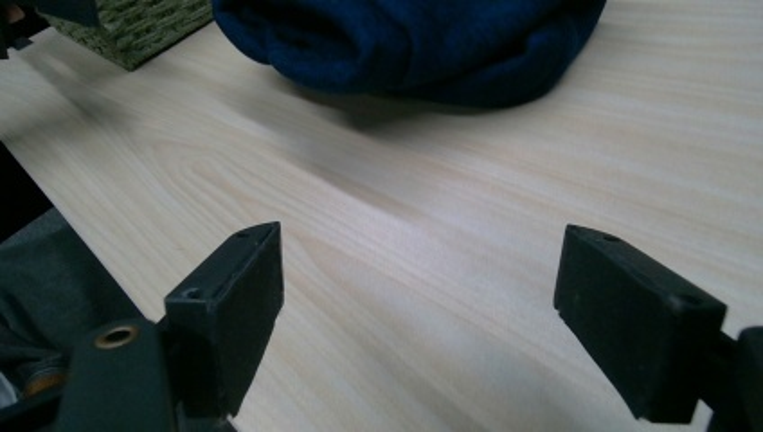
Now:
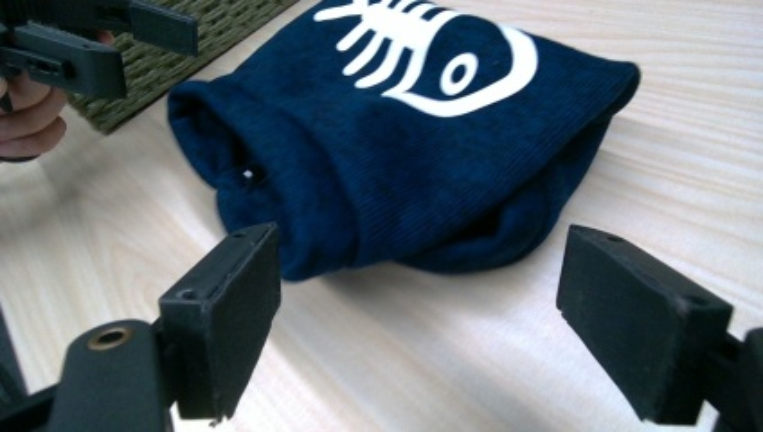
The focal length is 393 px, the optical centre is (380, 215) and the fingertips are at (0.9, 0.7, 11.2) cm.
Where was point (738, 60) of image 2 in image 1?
out of view
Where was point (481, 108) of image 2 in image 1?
out of view
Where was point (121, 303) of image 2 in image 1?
[171, 179]
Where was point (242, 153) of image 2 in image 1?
[285, 33]
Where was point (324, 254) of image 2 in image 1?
[385, 54]
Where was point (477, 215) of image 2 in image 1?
[508, 37]
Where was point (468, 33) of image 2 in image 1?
out of view
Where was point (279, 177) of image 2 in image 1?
[336, 10]
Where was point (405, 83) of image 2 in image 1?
out of view
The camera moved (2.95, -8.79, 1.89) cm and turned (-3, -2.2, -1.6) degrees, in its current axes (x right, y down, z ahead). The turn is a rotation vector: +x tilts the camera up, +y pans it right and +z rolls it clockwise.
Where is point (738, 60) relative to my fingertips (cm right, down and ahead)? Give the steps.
In image 1: out of view, so can't triangulate
Depth by eye ~ 20.7 cm
Right of the camera ~ 19.0 cm
Down from the camera ~ -8.3 cm
Offset = (right, down, depth) - fingertips = (19.0, -8.3, 20.7) - (0.9, 0.7, 11.2) = (18.1, -9.0, 9.5) cm
Would closing now pinch that exact spot? no
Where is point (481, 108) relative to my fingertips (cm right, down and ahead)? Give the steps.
In image 1: out of view, so can't triangulate
Depth by eye ~ 16.9 cm
Right of the camera = (x - centre x) * depth / focal length = (481 - 380) * 16.9 / 393 = 4.3 cm
Down from the camera = (y - centre y) * depth / focal length = (108 - 215) * 16.9 / 393 = -4.6 cm
Offset = (right, down, depth) - fingertips = (4.3, -4.6, 16.9) - (0.9, 0.7, 11.2) = (3.4, -5.3, 5.7) cm
Would closing now pinch that exact spot? no
